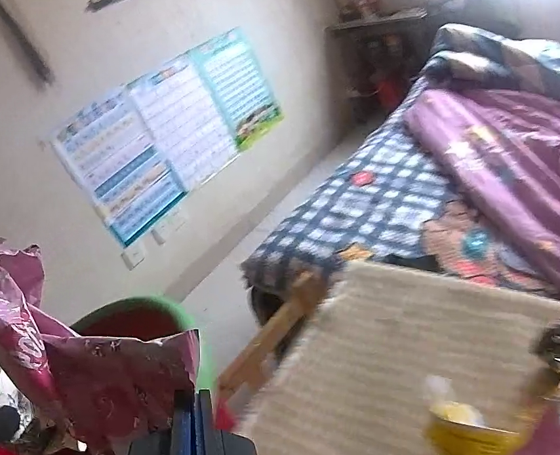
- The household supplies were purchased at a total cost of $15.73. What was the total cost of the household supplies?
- The total cost of the household supplies was $15.73.
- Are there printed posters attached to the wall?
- Yes, there are.
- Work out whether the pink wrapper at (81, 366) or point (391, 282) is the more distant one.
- point (391, 282)
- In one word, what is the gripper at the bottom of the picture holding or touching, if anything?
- Wrapper
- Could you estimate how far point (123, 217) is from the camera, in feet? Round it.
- 5 feet
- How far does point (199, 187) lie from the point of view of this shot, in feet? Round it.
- 6 feet
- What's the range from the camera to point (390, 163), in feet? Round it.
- 4 feet
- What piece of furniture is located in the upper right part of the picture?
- A bed
